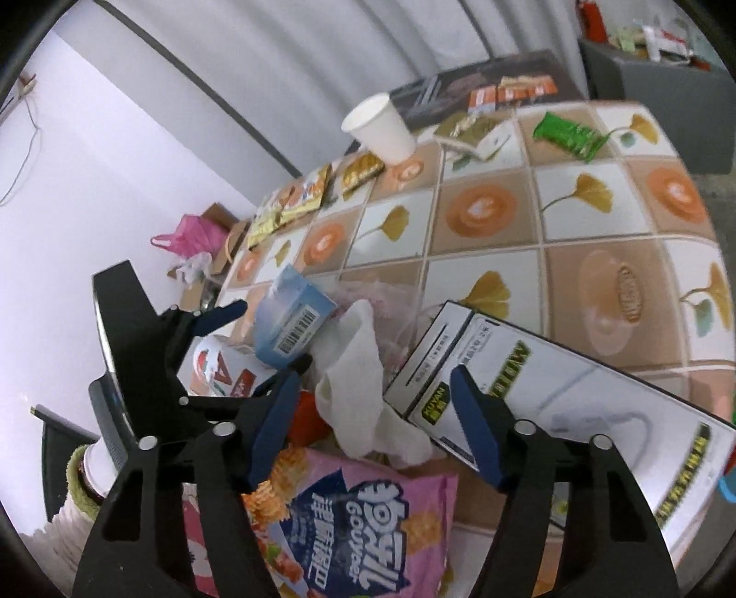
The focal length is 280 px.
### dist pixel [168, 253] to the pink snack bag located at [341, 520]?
The distance is about 167.3 cm.

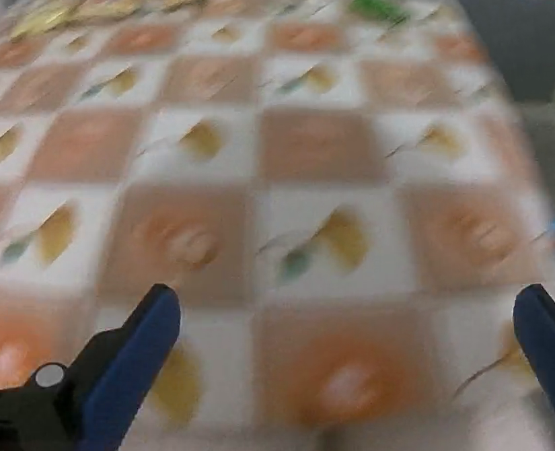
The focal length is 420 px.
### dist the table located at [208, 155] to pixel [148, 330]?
The distance is about 23.4 cm.

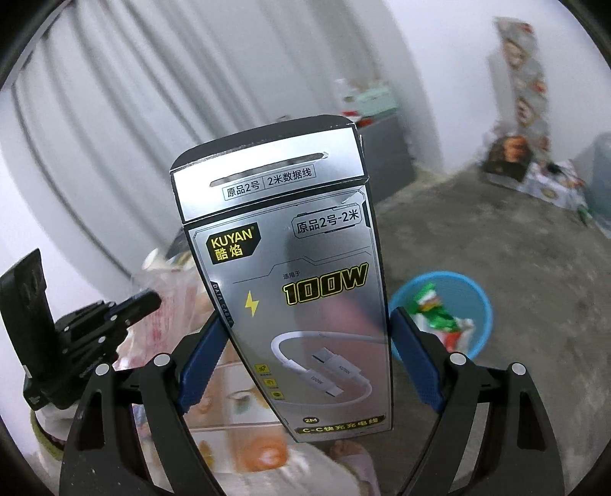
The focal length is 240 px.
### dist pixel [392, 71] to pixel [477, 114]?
The distance is about 51.7 cm.

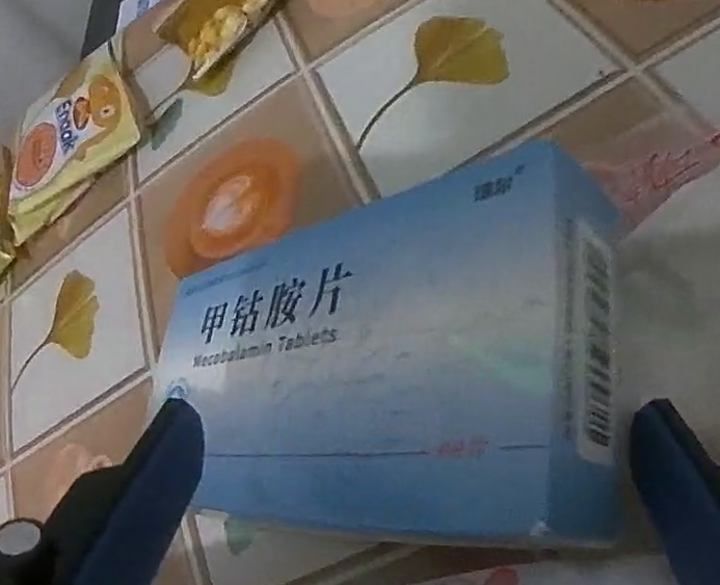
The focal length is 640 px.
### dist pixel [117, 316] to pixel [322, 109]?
The distance is about 11.9 cm.

